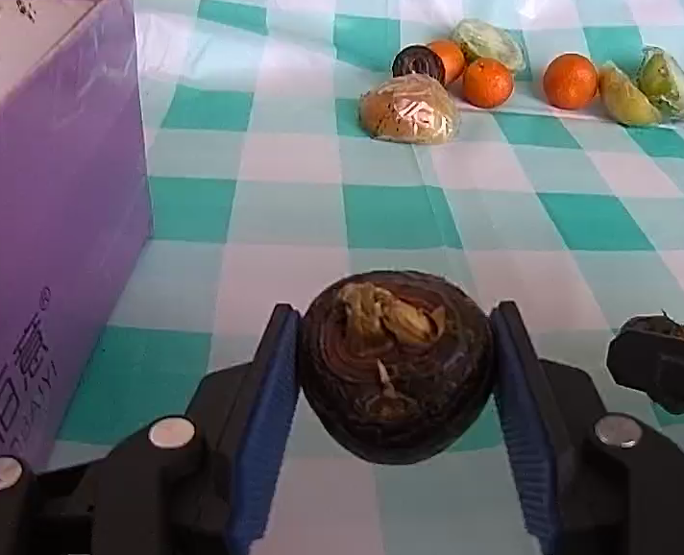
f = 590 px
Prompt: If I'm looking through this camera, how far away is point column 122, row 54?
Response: The depth is 19.8 centimeters.

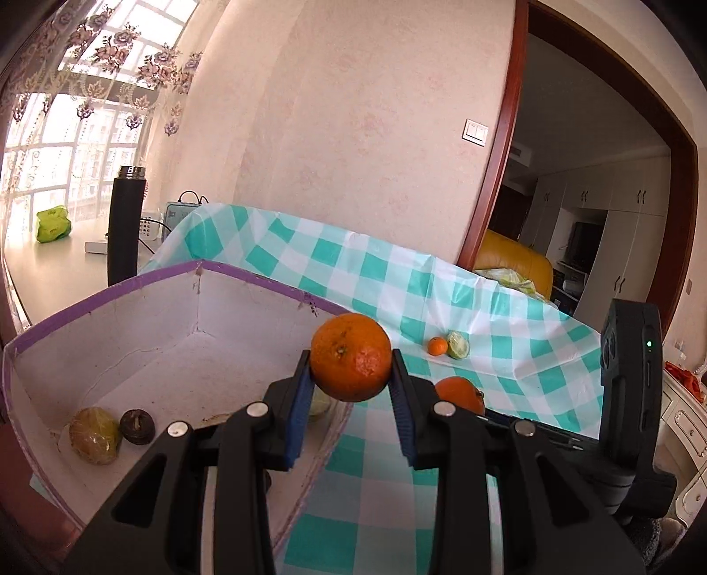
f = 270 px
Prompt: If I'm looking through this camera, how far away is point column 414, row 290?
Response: The depth is 61.2 centimeters.

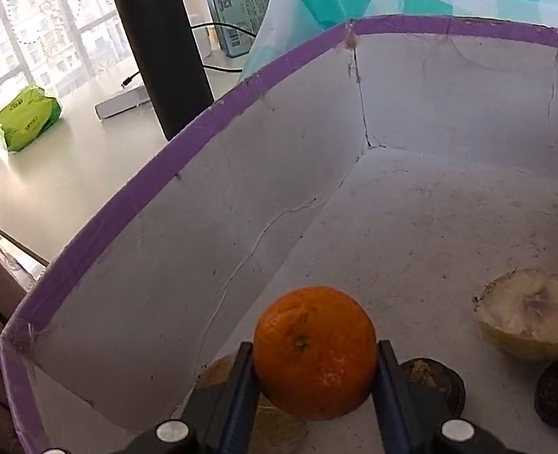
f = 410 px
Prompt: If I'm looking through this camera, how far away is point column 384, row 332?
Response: The depth is 22.0 centimeters.

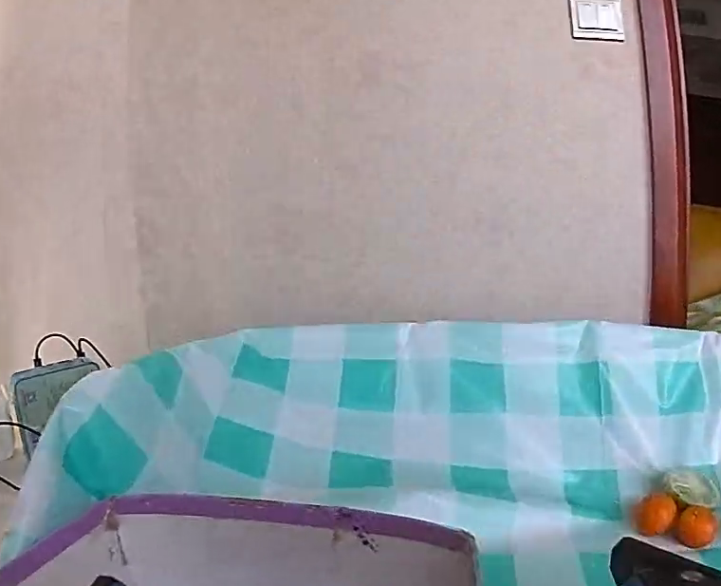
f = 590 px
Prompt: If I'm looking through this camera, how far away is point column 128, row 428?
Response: The depth is 39.7 centimeters.

